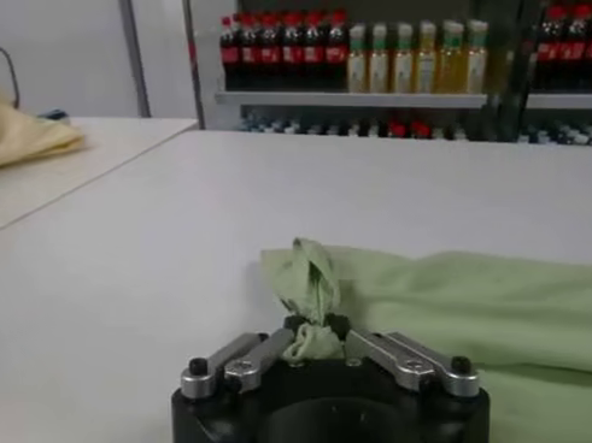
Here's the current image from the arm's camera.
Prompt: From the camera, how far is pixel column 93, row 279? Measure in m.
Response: About 0.253 m

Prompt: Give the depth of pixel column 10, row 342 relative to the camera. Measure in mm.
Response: About 208 mm

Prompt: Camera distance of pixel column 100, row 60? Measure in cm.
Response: About 211.5 cm

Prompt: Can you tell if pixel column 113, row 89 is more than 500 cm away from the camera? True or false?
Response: False

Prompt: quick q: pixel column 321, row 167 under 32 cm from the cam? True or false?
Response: False

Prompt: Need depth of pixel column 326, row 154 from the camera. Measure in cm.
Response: About 43.5 cm

